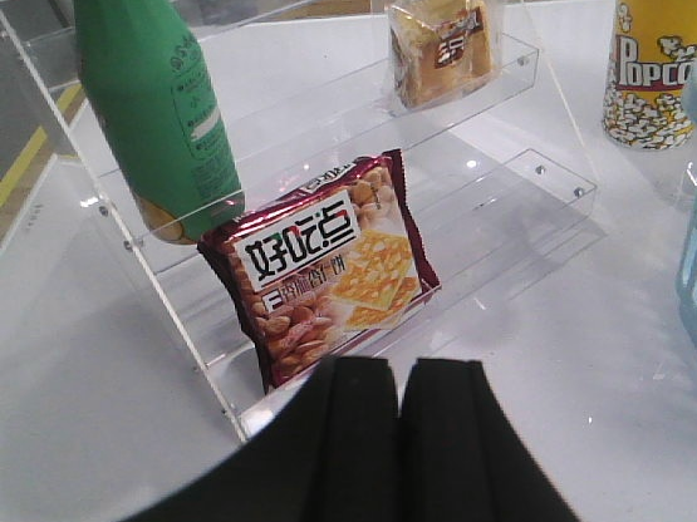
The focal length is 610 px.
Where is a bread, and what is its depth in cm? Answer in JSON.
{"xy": [440, 47], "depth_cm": 44.4}
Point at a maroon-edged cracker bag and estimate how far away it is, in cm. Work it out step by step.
Location: (330, 267)
Edge pixels: (238, 312), (413, 223)
Size in pixels = √((413 - 238)² + (312 - 223)²) = 196 px
Physical size ≈ 13.6 cm
Distance = focal length × physical size / size in pixels = 610 × 13.6 / 196 = 42.3 cm
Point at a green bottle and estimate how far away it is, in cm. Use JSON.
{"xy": [157, 108], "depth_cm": 33.0}
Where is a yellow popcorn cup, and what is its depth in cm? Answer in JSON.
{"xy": [662, 65], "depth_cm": 53.8}
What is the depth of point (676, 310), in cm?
46.6
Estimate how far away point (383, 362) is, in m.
0.11
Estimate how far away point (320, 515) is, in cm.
7.3
